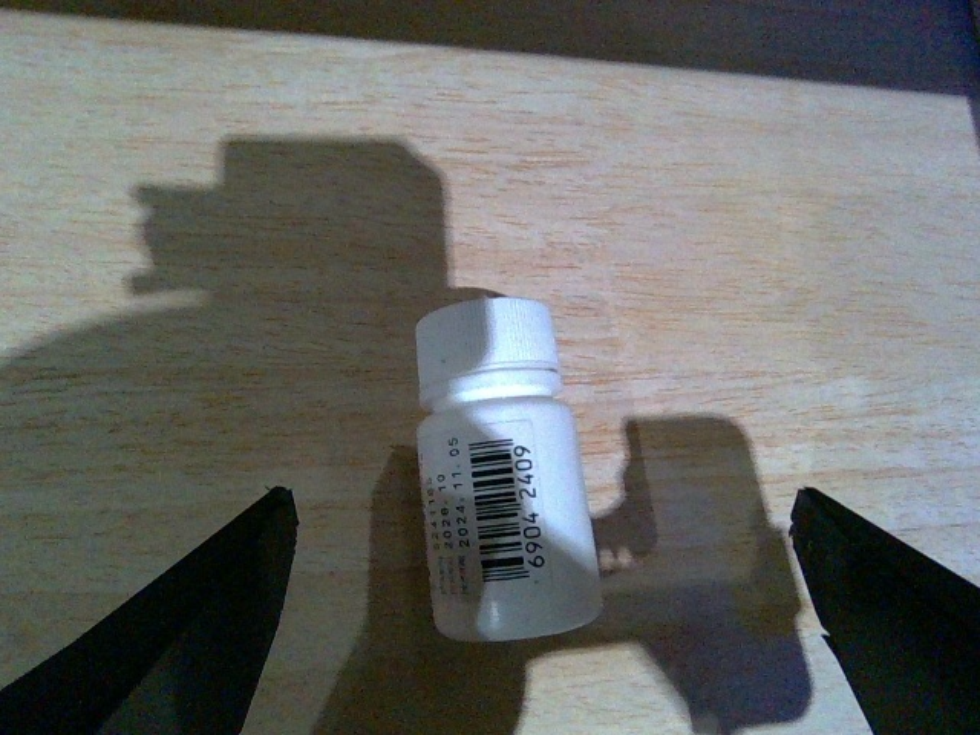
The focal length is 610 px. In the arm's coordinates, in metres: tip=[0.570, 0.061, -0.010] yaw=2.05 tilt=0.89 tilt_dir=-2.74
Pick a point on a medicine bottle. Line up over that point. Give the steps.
Medicine bottle: pixel (503, 473)
Where the gripper would land: (538, 511)
Offset right in the picture ~ -0.007 m
Offset up in the picture ~ 0.005 m
Picture right, in the arm's axes = (cos(yaw), sin(yaw)) = (cos(2.05), sin(2.05)) = (-0.461, 0.887)
Picture up, in the arm's axes = (-sin(yaw), cos(yaw)) = (-0.887, -0.461)
Move = offset right * picture right + offset up * picture up = -0.007 * (-0.461, 0.887) + 0.005 * (-0.887, -0.461) = (-0.001, -0.009) m
Target = tip + move = (0.570, 0.061) + (-0.001, -0.009) = (0.569, 0.052) m
Distance to move = sqrt((-0.001)**2 + (-0.009)**2) = 0.009 m
Lined up already (within 0.02 m)? 0.009 < 0.02, so yes
